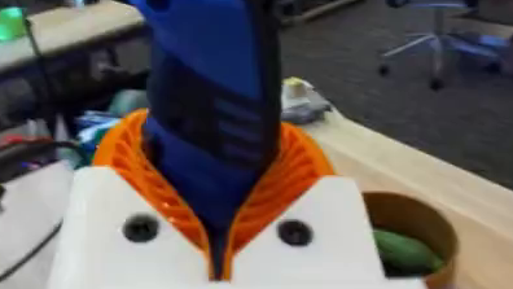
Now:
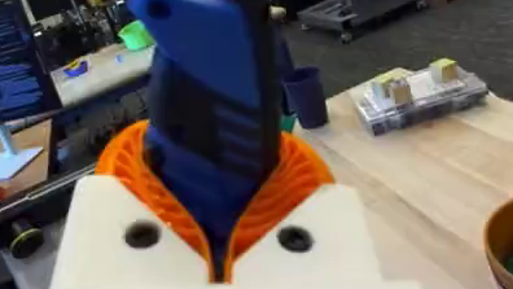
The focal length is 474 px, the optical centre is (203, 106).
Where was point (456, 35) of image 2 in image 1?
[312, 54]
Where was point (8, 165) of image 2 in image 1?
out of view
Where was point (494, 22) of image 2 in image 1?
[341, 45]
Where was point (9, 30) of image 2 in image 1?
out of view
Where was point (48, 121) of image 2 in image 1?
out of view
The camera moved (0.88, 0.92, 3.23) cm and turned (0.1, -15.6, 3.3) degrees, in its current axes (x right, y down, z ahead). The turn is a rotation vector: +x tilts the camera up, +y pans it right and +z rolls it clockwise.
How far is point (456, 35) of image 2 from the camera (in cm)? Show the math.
Match in image 1: (312, 54)
Lens distortion: small
Corrected for the turn = (312, 54) rotated by (-0.1, 15.6, -3.3) degrees = (457, 38)
Parallax in y = 38 − 35 = 3 px, too small to triangulate
Depth by eye ≈ 296.1 cm
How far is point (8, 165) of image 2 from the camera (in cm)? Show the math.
Match in image 1: out of view, so can't triangulate
Depth by eye ≈ 123.3 cm
